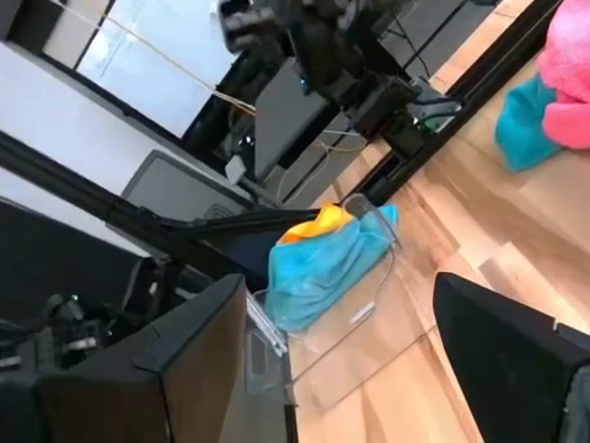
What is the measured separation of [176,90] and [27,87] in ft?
3.318

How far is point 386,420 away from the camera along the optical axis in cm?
42.9

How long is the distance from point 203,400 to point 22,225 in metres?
2.978

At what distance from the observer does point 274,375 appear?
609mm

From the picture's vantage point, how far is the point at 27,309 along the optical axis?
2.334 m

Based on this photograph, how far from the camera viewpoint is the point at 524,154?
446 mm

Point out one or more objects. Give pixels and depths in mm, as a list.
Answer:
- orange towel (327,222): 596 mm

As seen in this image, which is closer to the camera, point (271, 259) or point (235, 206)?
point (271, 259)

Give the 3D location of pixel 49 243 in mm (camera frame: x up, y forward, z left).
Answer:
(-138, 2578, 1561)

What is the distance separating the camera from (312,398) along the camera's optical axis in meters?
0.538

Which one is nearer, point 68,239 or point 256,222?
point 256,222

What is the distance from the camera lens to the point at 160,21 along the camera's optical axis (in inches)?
116.19

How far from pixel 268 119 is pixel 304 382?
34.72 inches

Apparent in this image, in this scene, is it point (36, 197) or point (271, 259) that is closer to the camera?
point (271, 259)

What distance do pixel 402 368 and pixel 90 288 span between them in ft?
8.535

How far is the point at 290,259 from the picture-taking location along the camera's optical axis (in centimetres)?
60.6

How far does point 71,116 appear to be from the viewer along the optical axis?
2959 mm

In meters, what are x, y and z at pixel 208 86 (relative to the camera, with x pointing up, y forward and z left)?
(1.059, 3.169, 0.680)
